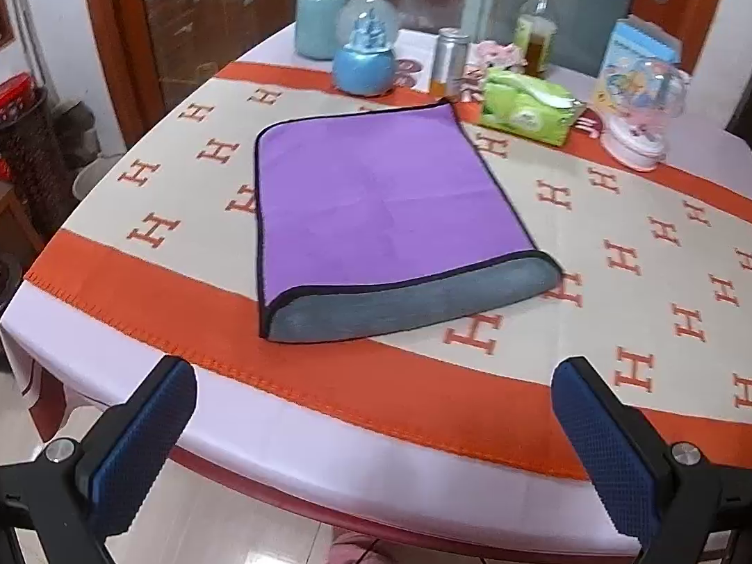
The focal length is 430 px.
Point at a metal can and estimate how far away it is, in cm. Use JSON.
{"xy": [450, 55], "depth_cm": 59.5}
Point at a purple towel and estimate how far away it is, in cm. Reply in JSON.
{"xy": [389, 228], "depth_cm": 44.8}
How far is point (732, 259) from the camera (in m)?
0.460
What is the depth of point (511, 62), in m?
0.658
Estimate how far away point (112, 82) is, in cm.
118.2
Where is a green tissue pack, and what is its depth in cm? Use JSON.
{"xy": [524, 105], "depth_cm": 56.0}
